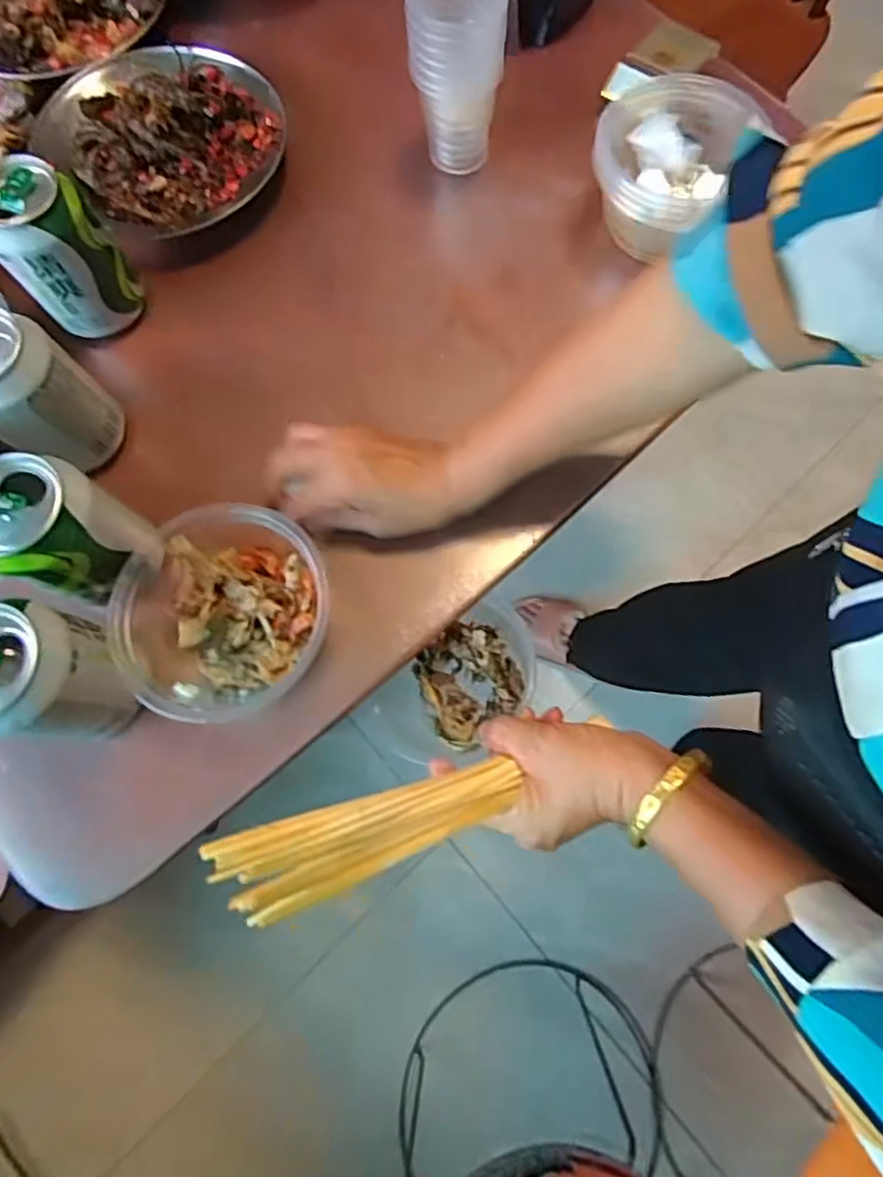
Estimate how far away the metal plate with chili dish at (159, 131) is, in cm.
54.5
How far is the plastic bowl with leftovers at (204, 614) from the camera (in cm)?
40.6
